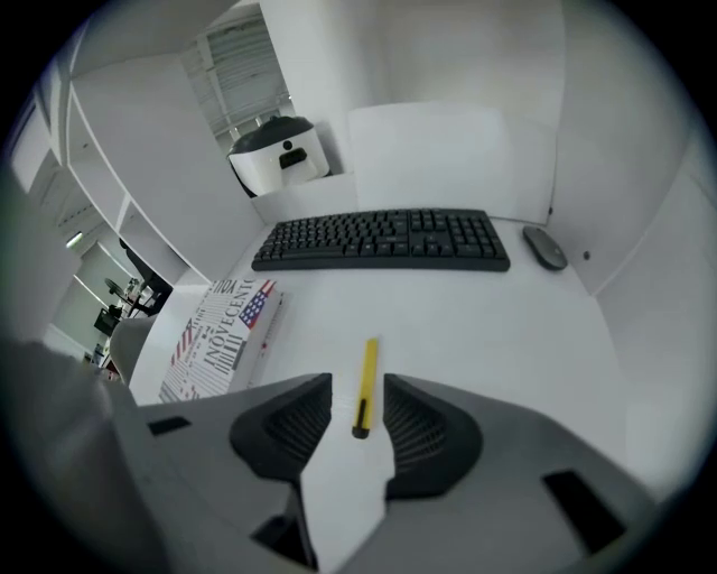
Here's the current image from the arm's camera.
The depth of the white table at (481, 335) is 161 mm.
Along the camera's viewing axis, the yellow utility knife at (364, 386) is 157 mm out.
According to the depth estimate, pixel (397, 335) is 183 mm from the camera.
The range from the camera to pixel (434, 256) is 216 mm.
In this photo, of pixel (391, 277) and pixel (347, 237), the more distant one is pixel (347, 237).
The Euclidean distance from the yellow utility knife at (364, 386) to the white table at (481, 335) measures 137 mm.
